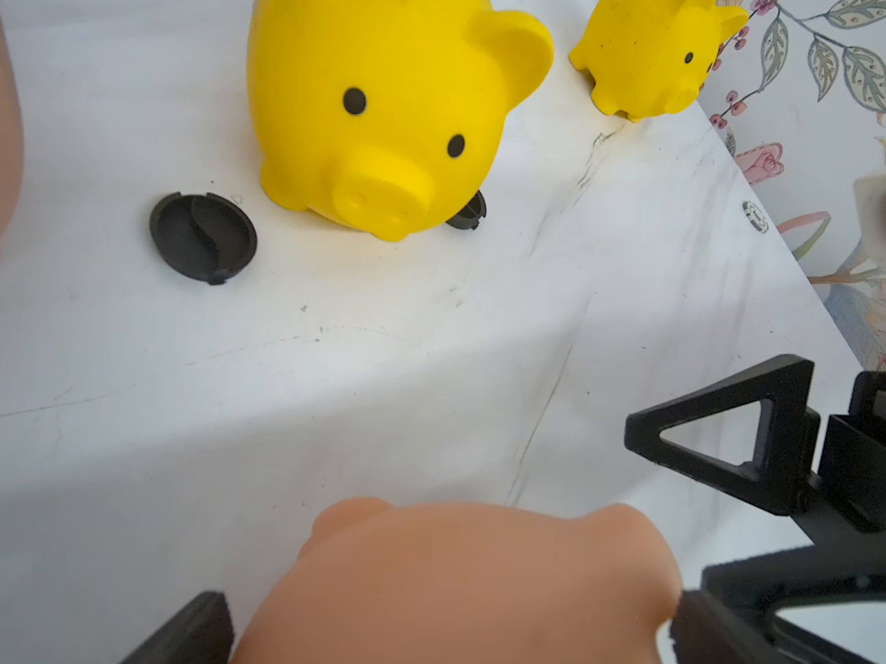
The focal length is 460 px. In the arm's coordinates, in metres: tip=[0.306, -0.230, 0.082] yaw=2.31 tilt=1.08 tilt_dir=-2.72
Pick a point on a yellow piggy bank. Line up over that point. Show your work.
Yellow piggy bank: pixel (389, 67)
Going straight down, the gripper lands at: (343, 629)
Gap right in the image ≈ -0.030 m, ignoring height (the point only appears right of the landing spot because of the viewpoint)
Gap up in the image ≈ 0.139 m
Image right, in the arm's axes = (cos(yaw), sin(yaw)) = (cos(2.31), sin(2.31)) = (-0.674, 0.739)
Image up, in the arm's axes = (-sin(yaw), cos(yaw)) = (-0.739, -0.674)
Move = gap right × image right + gap up × image up = -0.030 × (-0.674, 0.739) + 0.139 × (-0.739, -0.674) = (-0.083, -0.116) m
New position = tip + move = (0.306, -0.230) + (-0.083, -0.116) = (0.223, -0.346) m
Length of the move = √((-0.083)² + (-0.116)²) = 0.143 m
Lined up already (within 0.02 m)? 0.143 ≥ 0.02, so no
